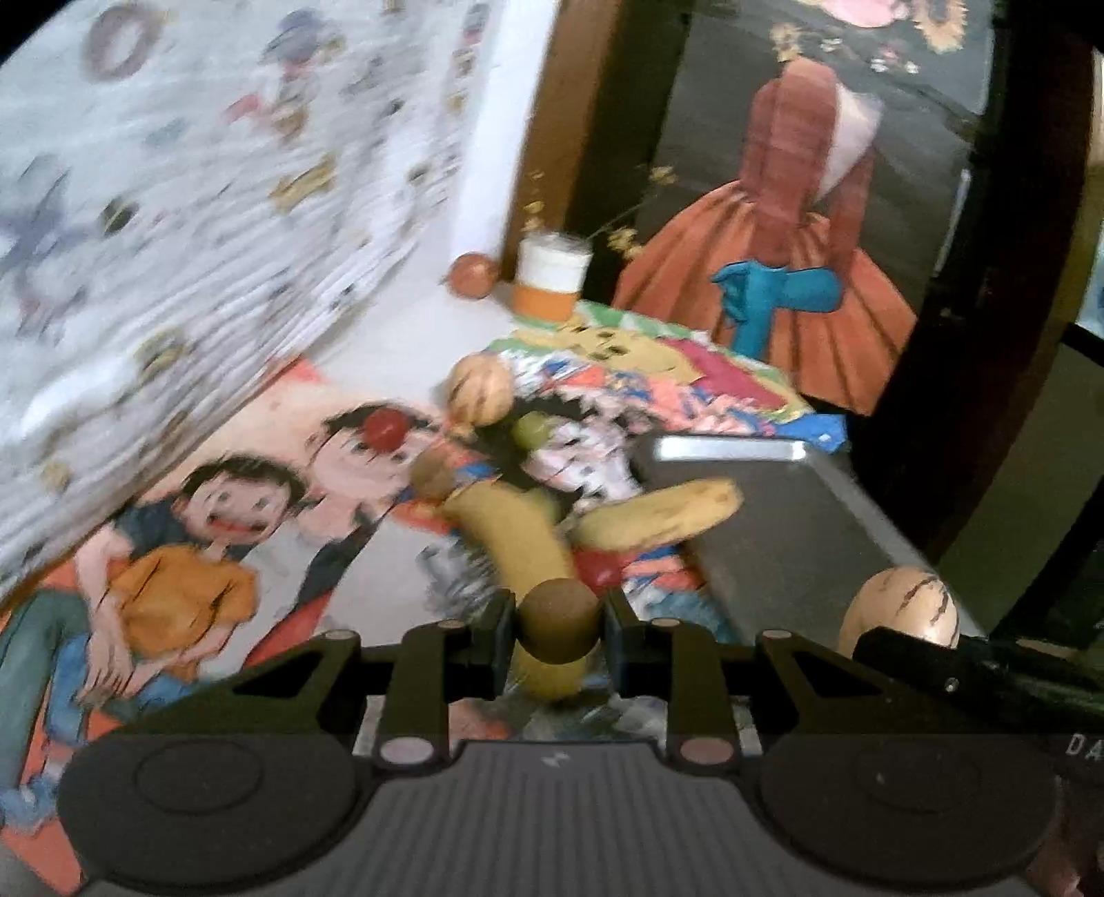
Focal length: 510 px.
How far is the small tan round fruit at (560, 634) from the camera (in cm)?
14.4
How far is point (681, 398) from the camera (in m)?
0.472
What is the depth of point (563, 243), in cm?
57.0
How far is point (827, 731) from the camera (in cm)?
5.5
